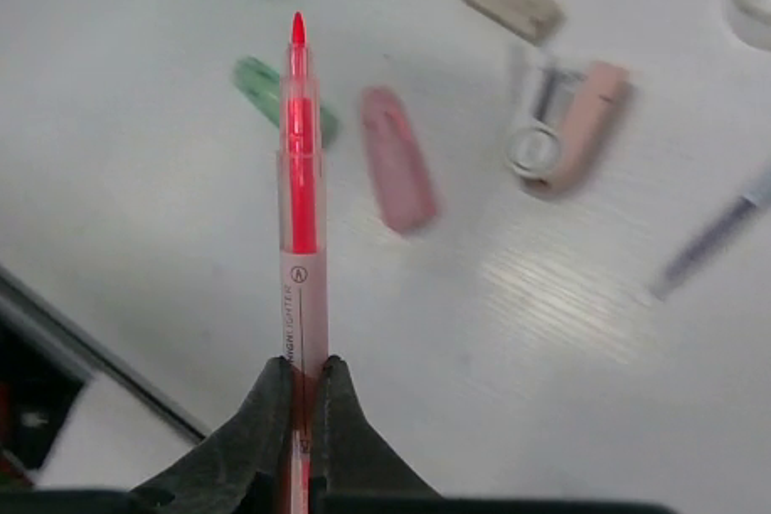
The true width of the pink eraser @ [404, 191] is 2.9 cm.
The pink eraser @ [404, 191] has a depth from the camera of 34.6 cm.
